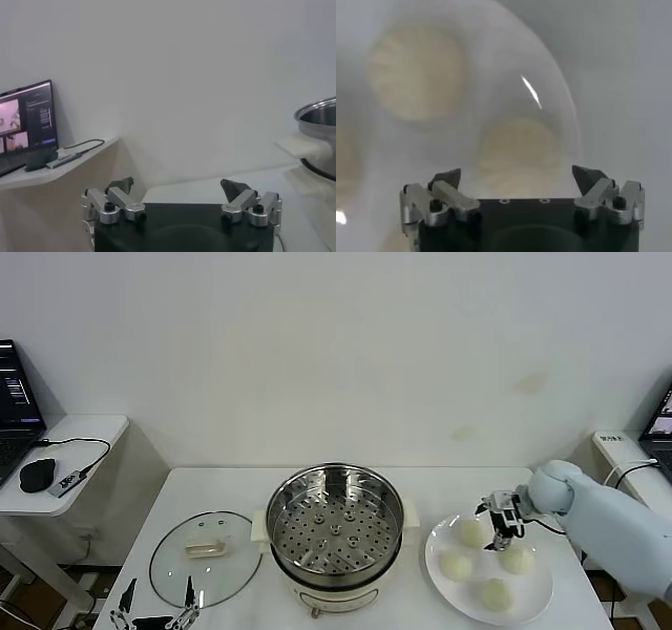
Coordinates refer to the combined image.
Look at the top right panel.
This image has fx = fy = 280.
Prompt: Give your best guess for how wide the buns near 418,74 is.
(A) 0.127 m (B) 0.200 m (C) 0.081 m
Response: (C) 0.081 m

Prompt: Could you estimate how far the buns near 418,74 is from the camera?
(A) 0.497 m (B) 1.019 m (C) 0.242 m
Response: (C) 0.242 m

